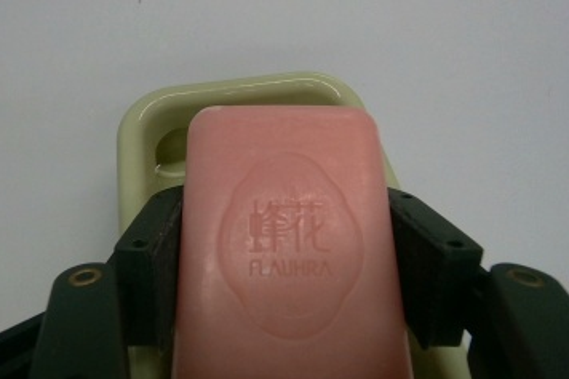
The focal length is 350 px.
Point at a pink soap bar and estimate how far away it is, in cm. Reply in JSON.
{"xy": [291, 309], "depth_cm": 6.7}
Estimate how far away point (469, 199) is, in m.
0.142
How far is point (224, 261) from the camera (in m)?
0.071
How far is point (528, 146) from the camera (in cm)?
15.4
